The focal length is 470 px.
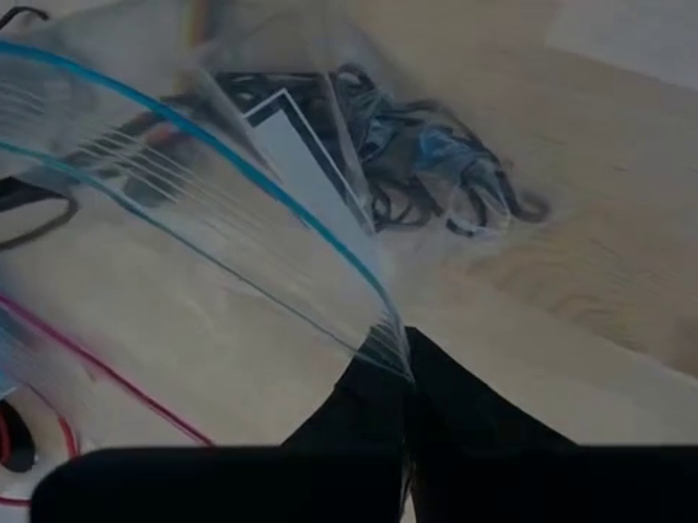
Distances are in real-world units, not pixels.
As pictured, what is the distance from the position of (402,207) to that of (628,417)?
4.71 inches

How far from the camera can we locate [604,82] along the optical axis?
151 mm

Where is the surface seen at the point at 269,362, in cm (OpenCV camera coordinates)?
(-4.0, 5.1, 24.0)

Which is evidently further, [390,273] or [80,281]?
[80,281]

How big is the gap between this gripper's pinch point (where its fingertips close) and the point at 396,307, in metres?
0.095

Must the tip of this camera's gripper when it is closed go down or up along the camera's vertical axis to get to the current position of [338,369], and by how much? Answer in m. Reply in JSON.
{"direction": "down", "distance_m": 0.032}

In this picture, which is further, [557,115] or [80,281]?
[80,281]

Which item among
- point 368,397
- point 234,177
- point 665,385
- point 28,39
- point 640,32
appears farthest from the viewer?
point 28,39

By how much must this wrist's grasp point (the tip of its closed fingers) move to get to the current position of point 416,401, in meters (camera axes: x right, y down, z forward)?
(-0.002, 0.004, -0.030)

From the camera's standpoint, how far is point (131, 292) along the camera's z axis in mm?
266

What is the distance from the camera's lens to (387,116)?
0.595 ft

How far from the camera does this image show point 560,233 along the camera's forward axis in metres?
0.169

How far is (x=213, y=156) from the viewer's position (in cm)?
21.7

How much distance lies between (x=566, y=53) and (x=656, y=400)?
5.08 inches

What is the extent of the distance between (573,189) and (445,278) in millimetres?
58

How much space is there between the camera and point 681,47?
14.1 cm

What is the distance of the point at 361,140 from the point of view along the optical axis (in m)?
0.187

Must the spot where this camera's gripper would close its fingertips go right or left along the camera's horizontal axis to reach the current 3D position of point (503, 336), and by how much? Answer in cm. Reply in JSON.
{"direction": "right", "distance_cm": 4.9}

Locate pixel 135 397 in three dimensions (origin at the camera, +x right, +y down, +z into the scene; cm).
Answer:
(-13.1, 8.4, 29.1)

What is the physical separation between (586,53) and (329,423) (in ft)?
0.488

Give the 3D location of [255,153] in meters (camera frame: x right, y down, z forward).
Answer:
(-0.041, -0.047, 0.208)

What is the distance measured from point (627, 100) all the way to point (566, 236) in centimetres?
4.8

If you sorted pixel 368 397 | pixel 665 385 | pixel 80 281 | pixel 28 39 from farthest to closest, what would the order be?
1. pixel 80 281
2. pixel 28 39
3. pixel 665 385
4. pixel 368 397

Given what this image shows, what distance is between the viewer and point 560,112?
0.158 m

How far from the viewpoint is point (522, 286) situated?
17.9 centimetres

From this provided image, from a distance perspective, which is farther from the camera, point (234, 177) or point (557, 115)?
point (234, 177)

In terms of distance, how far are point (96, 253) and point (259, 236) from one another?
0.367 ft
